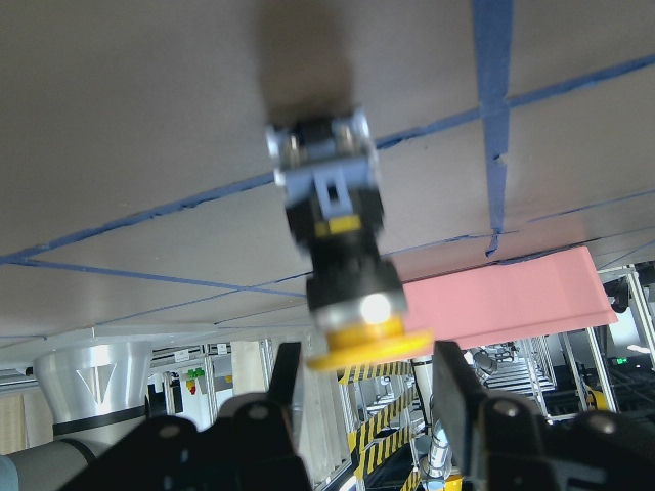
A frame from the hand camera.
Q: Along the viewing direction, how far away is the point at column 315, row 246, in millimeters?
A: 148 millimeters, roughly.
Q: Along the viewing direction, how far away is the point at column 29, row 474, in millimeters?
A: 511 millimeters, roughly.
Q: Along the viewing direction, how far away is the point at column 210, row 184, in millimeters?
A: 193 millimeters, roughly.
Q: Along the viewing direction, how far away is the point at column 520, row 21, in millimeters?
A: 123 millimeters, roughly.
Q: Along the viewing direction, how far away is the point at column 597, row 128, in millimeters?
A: 209 millimeters, roughly.
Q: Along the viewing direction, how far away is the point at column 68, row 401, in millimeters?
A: 592 millimeters, roughly.
